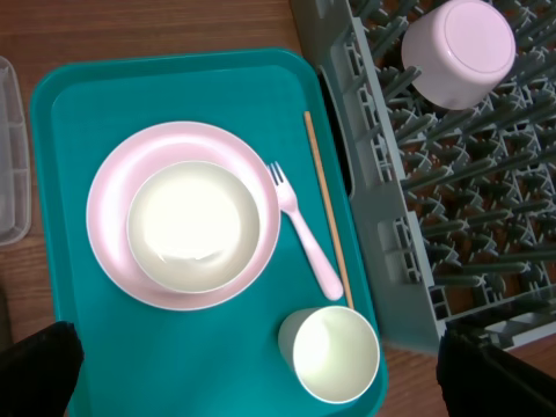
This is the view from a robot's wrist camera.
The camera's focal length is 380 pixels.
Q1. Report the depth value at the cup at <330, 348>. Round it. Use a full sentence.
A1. The z-distance from the camera to the cup at <330, 348> is 14 inches.

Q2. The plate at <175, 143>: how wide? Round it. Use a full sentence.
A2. The plate at <175, 143> measures 7 inches across.

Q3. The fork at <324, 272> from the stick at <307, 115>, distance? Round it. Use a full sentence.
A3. Taking depth into account, the fork at <324, 272> and the stick at <307, 115> are 7 inches apart.

